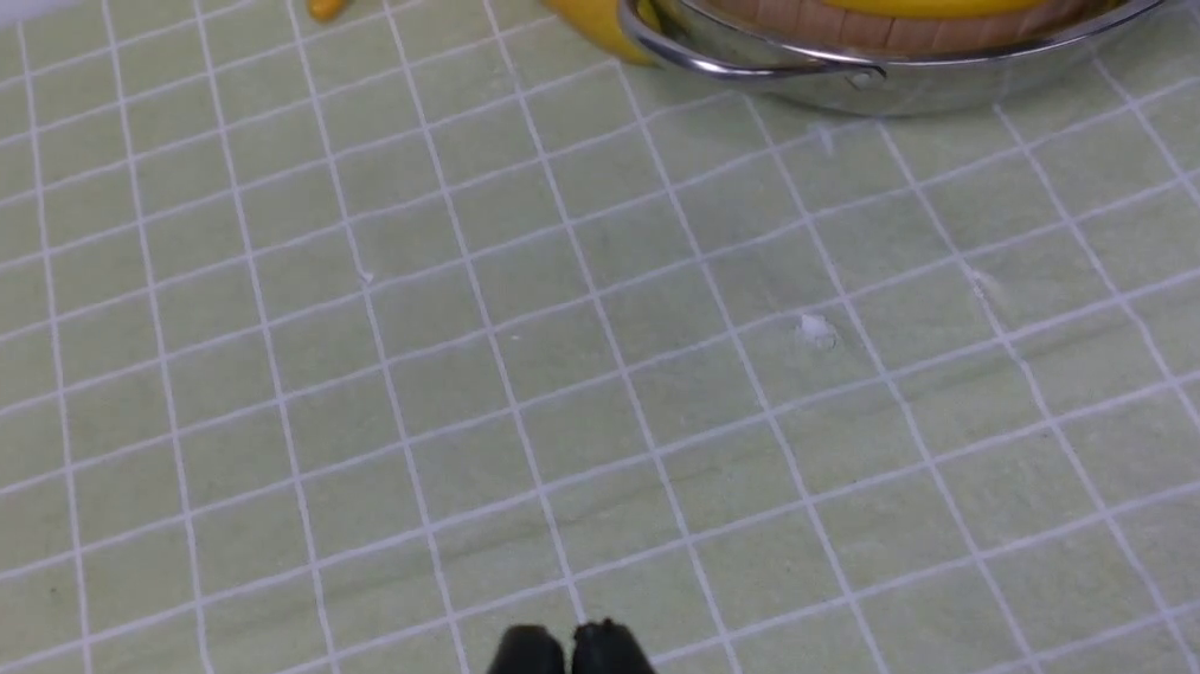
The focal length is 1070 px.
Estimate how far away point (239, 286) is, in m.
0.48
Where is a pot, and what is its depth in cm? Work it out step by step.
Position in the image: (712, 45)
Edge pixels: (653, 58), (1091, 58)
Apparent size = 1091 − 653 = 438 px
True size ≈ 17.3 cm
Distance from the camera = focal length × true size / apparent size = 1070 × 17.3 / 438 = 42.3 cm
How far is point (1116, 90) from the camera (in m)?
0.46
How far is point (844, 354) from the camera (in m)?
0.42
